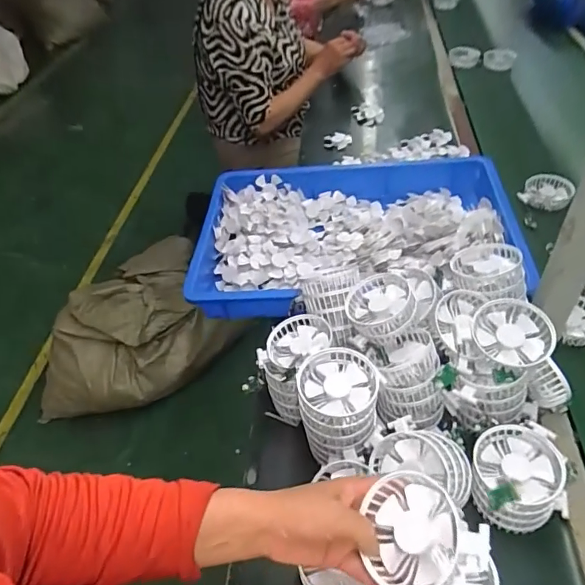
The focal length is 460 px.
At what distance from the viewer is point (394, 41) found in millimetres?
1548

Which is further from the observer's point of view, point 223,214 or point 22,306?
point 22,306

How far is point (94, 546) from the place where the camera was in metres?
0.354

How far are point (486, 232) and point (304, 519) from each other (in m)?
0.567

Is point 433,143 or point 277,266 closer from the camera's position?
point 277,266

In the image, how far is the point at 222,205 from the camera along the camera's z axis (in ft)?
3.117

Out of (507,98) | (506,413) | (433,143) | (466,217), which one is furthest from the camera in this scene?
(507,98)

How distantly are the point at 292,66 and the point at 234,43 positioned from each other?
6.69 inches

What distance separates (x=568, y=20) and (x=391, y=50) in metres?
0.563

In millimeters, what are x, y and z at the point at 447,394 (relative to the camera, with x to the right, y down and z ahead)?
(193, 128, 572)

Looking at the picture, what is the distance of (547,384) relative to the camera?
586 millimetres

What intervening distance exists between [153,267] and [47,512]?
1277 mm

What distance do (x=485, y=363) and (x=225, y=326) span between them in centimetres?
106.4

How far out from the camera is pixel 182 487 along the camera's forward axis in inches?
15.39

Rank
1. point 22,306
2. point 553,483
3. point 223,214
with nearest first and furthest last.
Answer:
point 553,483 < point 223,214 < point 22,306

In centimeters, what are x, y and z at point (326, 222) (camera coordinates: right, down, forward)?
(7.1, -14.4, 94.4)

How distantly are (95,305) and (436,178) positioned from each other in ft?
3.507

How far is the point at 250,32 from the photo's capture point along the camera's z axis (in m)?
1.172

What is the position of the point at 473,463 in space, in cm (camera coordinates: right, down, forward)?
(20.8, 19.7, 52.7)

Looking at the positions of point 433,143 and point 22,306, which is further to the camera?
point 22,306

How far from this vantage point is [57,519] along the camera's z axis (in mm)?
355

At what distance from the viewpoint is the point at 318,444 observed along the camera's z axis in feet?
1.797

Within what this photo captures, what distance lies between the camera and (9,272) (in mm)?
1897
